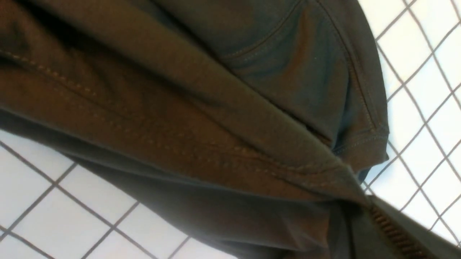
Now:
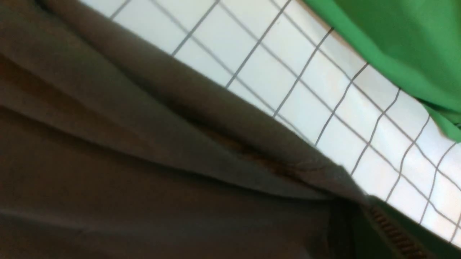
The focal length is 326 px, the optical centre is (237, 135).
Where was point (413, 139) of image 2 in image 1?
out of view
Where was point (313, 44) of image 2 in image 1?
out of view
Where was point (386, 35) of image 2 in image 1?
out of view
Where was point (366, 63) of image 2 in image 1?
out of view
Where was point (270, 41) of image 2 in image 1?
out of view
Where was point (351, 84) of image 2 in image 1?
out of view
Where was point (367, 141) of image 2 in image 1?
out of view
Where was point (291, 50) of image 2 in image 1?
out of view
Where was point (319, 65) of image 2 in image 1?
out of view
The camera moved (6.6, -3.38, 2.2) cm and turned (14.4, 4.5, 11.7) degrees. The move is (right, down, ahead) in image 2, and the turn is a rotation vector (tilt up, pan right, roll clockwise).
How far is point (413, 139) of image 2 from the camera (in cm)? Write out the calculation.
Same point in image 1: out of view, so can't triangulate
Depth by eye ≈ 34.2 cm
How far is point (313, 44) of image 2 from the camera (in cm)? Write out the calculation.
Same point in image 1: out of view, so can't triangulate
Depth by eye ≈ 30.7 cm
